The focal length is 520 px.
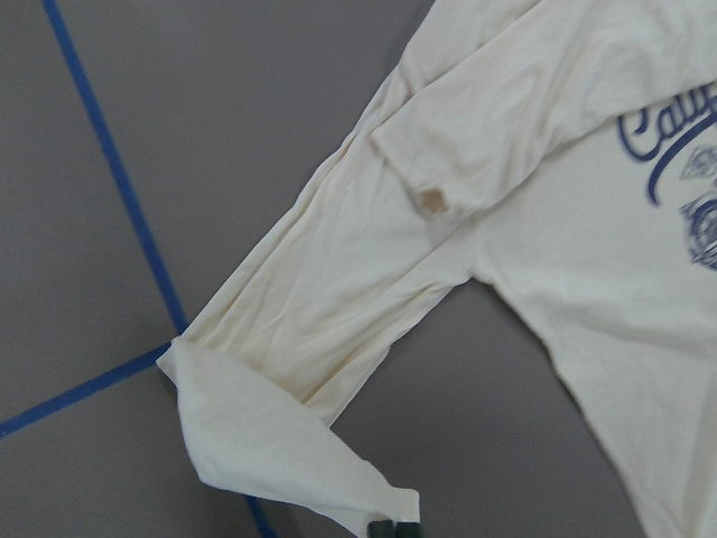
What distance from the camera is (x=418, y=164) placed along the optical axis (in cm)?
37.4

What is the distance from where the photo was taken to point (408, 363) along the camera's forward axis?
36.5 centimetres

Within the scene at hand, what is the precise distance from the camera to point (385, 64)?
38.4 cm

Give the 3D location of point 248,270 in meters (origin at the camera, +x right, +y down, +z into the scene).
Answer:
(-0.079, -0.001, 0.371)

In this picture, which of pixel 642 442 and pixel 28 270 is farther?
pixel 28 270

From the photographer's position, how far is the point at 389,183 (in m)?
0.375

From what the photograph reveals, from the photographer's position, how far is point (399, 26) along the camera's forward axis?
38.6 cm

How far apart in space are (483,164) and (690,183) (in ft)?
0.480

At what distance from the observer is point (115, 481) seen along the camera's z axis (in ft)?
1.188

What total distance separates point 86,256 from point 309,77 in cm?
20.8

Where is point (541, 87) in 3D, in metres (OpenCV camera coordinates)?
(0.132, -0.133, 0.377)

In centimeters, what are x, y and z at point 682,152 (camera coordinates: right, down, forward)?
(23.0, -8.5, 37.0)

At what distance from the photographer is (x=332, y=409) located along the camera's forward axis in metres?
0.362

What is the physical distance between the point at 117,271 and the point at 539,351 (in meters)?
0.306

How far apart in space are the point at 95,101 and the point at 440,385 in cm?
32.8

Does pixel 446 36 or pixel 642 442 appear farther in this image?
pixel 446 36

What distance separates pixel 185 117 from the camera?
0.385 metres

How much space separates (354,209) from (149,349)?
177 mm

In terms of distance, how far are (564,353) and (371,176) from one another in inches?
7.18

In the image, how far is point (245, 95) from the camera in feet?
1.263
